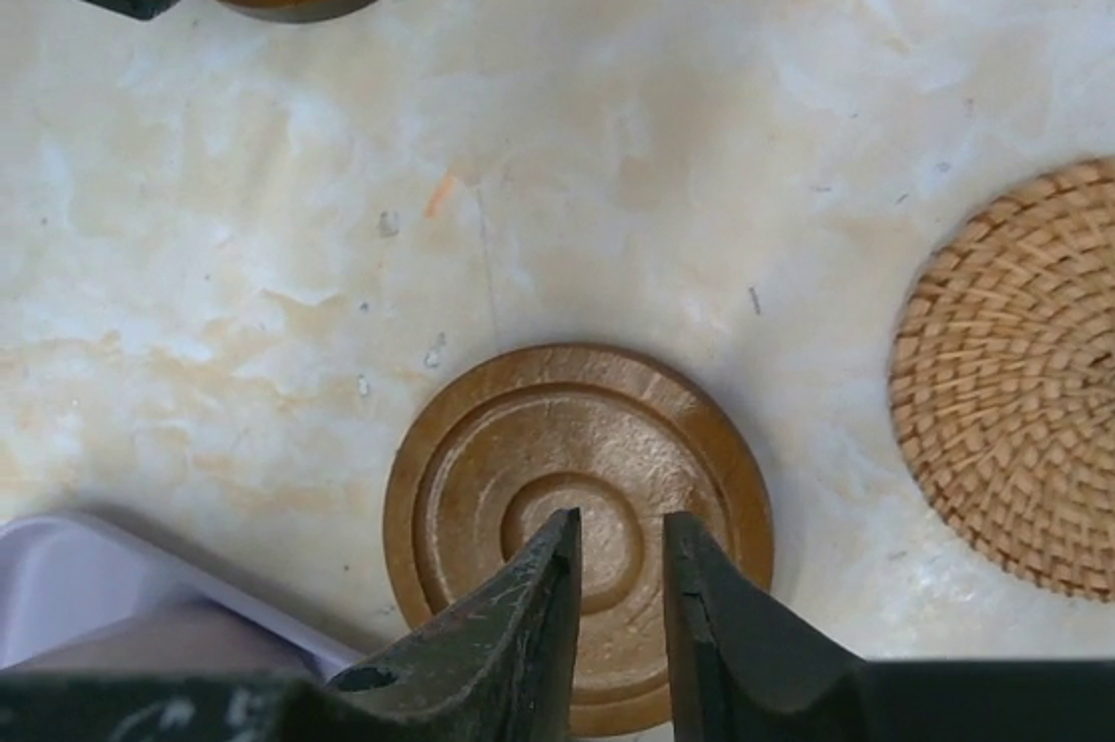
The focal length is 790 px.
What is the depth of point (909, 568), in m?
0.21
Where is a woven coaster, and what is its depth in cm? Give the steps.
Pixel: (1089, 357)
Endpoints: (1086, 163), (1086, 596)
Size in pixels = 596 − 163 = 433 px
True size ≈ 10.6 cm
Depth = focal length × true size ÷ size in pixels = 790 × 10.6 ÷ 433 = 19.3 cm
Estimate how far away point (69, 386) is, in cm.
24.9
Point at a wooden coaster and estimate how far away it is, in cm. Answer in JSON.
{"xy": [598, 432], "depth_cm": 20.9}
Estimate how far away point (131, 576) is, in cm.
24.7
